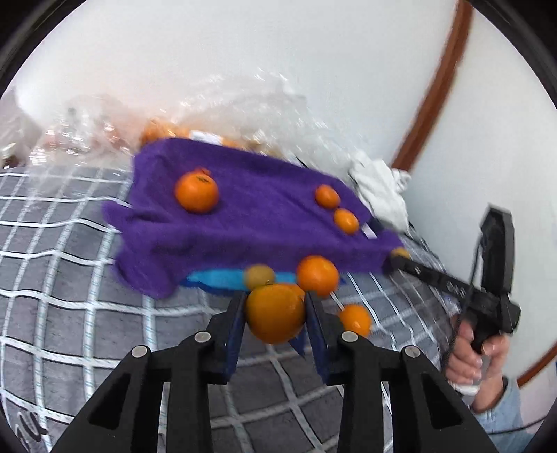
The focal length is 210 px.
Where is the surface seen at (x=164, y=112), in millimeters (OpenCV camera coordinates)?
(-206, -239, 303)

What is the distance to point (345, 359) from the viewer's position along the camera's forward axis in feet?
0.224

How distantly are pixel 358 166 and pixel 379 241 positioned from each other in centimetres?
32.5

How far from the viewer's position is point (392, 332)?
0.192m

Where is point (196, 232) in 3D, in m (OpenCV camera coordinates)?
(-0.055, -0.006, 0.141)

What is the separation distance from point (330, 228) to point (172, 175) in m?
0.218

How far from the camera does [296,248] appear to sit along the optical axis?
18.6 cm

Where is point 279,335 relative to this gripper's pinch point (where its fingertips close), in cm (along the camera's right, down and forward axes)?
(0.2, 1.1, -3.1)

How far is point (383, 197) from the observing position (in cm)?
40.6

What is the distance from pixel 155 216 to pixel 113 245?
51mm

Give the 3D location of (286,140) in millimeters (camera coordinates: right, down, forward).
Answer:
(23, -211, 410)

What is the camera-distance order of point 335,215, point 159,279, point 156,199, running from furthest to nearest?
point 335,215, point 156,199, point 159,279

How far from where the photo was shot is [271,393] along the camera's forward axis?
0.364ft

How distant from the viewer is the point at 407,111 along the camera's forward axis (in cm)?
52.2

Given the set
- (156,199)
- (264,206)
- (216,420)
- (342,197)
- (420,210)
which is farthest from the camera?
(420,210)

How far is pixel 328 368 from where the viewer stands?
66 millimetres

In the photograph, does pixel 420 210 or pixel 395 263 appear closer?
pixel 395 263

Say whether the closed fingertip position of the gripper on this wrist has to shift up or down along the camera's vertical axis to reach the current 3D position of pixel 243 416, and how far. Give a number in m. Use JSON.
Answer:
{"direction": "down", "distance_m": 0.066}

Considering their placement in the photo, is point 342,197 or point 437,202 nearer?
point 342,197

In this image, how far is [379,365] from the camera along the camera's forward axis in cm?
5.8

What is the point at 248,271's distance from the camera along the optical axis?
0.545 ft

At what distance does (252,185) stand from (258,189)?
11mm

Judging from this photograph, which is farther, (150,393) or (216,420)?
(216,420)

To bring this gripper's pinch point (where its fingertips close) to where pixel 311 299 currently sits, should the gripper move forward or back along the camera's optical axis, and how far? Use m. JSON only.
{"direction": "back", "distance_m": 0.026}

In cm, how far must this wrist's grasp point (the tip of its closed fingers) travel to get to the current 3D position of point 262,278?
3.6

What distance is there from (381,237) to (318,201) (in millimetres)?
118

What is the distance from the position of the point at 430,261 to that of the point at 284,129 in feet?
1.465
